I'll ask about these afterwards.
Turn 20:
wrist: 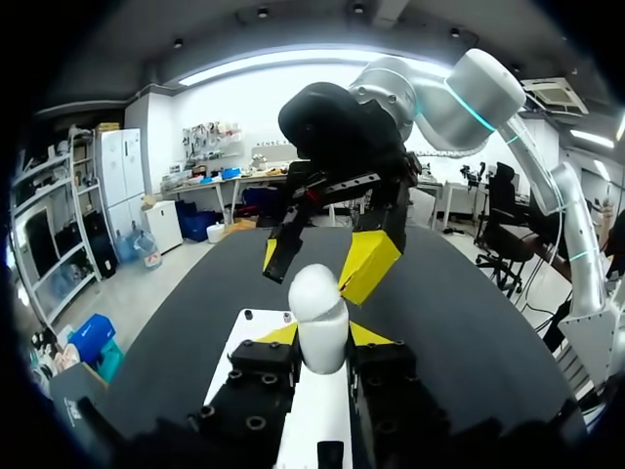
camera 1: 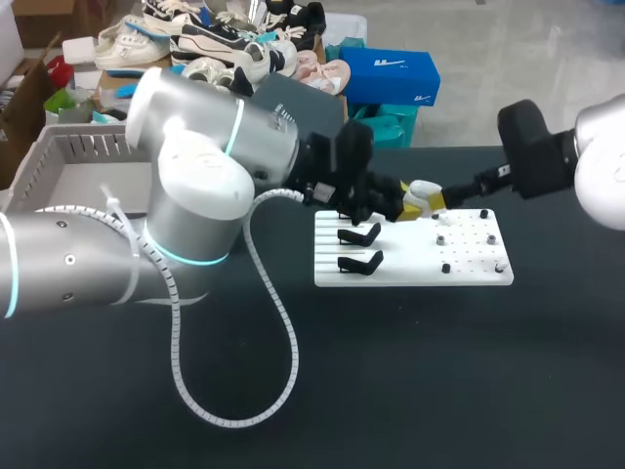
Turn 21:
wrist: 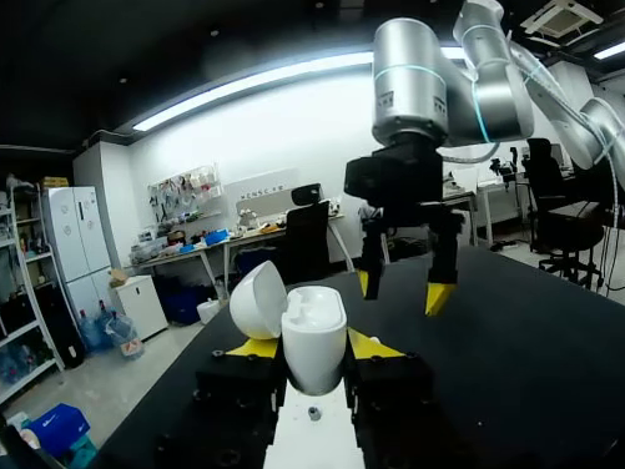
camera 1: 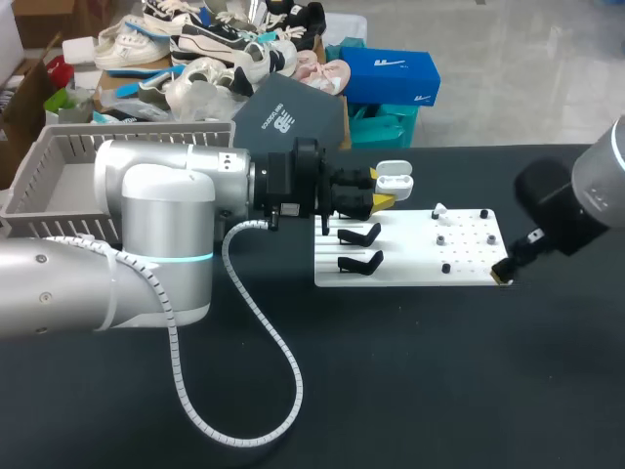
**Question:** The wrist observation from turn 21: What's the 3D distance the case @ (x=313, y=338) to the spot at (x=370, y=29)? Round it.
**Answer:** 344 cm

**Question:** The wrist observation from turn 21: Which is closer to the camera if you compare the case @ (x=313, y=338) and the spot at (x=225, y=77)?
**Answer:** The case @ (x=313, y=338)

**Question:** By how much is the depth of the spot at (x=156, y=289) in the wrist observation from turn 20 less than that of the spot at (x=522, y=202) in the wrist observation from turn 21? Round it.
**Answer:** 133 cm

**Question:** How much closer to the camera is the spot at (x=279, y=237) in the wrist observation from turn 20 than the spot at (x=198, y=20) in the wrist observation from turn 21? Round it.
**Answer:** 182 cm

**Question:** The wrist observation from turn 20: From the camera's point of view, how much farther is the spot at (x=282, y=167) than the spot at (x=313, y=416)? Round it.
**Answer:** 252 cm

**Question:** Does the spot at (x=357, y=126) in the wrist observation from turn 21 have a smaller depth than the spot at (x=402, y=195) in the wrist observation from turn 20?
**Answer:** No

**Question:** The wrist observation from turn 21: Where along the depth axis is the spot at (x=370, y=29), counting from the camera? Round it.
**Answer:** 237 cm

